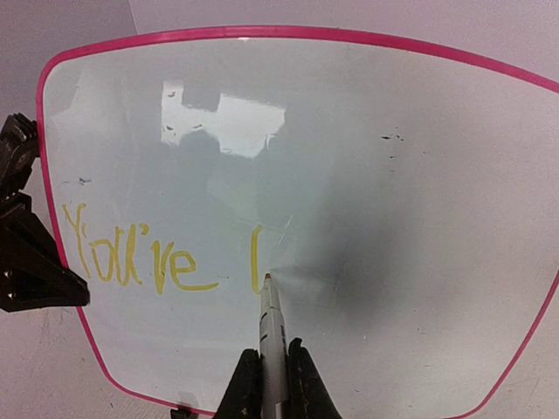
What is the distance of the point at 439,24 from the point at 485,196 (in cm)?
33.4

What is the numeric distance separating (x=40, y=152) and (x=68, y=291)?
0.100 m

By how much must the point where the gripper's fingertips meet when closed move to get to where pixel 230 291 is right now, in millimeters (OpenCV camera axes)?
(-28, -3, 77)

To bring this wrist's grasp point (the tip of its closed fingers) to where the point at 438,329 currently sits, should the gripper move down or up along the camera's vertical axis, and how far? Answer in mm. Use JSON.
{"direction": "down", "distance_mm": 27}

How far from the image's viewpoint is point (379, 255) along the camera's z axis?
0.503 feet

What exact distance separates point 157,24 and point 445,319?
755mm

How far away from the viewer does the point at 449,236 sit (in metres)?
0.145

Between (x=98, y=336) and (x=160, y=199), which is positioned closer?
(x=160, y=199)

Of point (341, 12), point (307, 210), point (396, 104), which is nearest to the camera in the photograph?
point (396, 104)

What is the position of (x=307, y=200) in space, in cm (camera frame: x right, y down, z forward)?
(1.7, -0.5, 14.8)

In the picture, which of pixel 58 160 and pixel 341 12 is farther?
pixel 341 12

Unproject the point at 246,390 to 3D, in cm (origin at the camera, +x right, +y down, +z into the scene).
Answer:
(-0.7, 4.5, 6.6)

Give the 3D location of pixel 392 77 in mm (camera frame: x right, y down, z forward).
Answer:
(55, -61, 123)

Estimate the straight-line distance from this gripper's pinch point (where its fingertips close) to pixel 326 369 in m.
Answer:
0.113

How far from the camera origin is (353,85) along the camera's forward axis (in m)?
0.127

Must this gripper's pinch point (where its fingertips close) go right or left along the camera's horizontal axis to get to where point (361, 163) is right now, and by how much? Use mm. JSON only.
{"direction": "right", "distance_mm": 40}

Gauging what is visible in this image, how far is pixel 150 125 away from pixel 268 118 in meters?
0.062

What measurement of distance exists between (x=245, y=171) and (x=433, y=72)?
0.342 feet

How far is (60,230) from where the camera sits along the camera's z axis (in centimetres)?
17.2

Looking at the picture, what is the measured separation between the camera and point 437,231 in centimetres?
14.5

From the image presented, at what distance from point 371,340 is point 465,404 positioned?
5.69 inches

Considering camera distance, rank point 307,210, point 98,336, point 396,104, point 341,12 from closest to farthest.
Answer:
1. point 396,104
2. point 307,210
3. point 98,336
4. point 341,12

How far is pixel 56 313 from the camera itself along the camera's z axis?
0.292 m

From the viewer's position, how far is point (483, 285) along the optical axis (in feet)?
0.501

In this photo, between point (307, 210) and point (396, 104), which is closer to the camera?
point (396, 104)

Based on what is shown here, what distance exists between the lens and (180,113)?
0.140 meters

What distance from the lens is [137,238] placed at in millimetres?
167
